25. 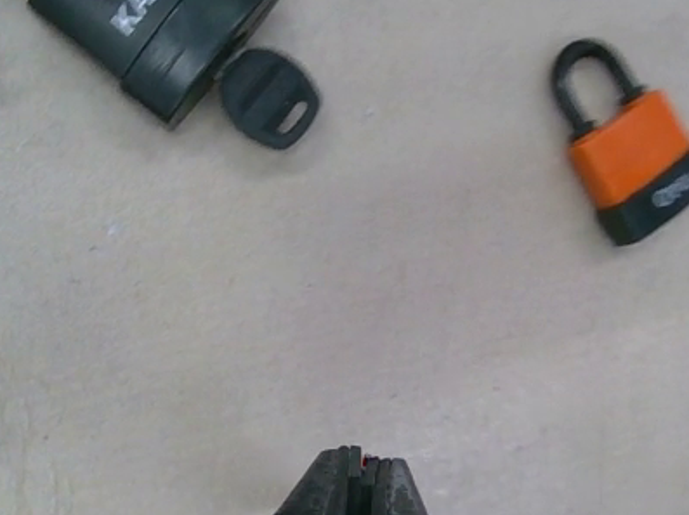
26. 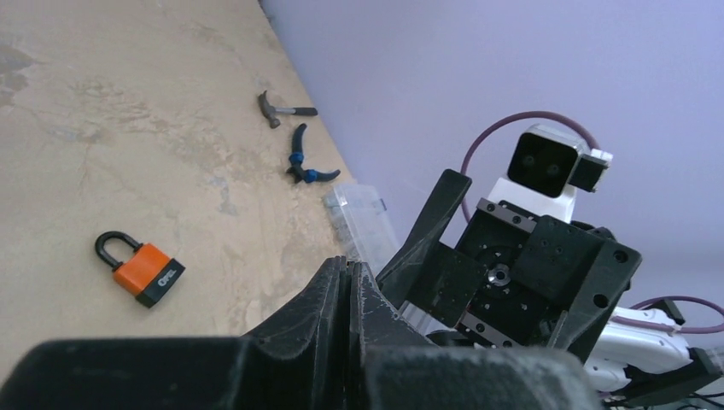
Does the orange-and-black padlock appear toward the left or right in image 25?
right
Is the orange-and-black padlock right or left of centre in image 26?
left
